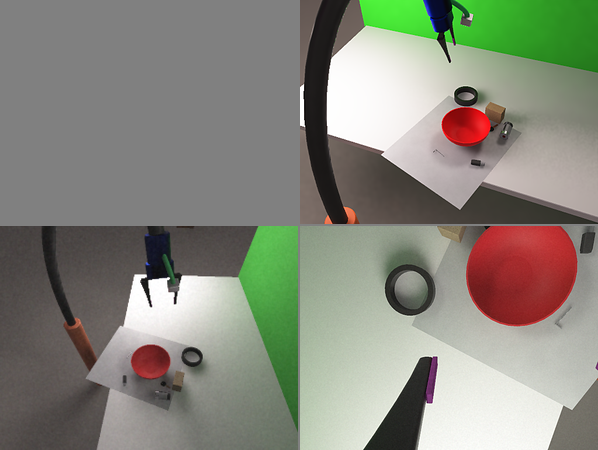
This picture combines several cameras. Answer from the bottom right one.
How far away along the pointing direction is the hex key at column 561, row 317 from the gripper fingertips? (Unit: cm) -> roughly 28.9 cm
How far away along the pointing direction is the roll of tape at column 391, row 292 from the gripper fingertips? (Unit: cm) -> roughly 31.5 cm
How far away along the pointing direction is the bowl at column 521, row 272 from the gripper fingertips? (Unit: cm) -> roughly 31.3 cm
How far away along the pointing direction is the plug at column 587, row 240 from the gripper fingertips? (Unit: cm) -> roughly 30.7 cm
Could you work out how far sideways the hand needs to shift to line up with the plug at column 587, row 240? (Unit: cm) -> right 19.6 cm
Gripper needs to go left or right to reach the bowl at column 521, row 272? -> right
